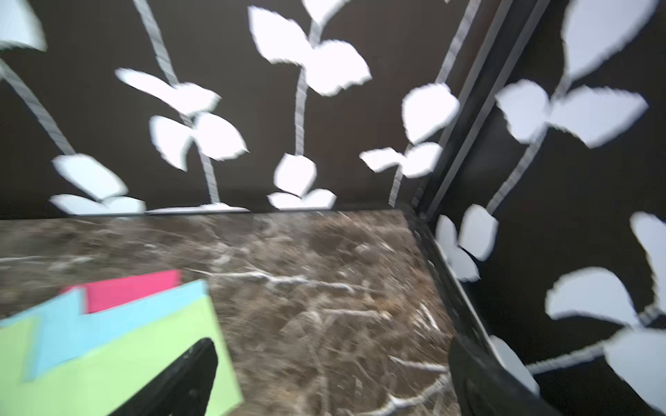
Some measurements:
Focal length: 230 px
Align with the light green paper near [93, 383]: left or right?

left

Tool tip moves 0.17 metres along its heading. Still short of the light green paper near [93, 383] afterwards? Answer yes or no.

No

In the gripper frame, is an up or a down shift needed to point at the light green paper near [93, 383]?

Down

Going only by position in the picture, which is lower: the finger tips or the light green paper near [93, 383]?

The light green paper near [93, 383]

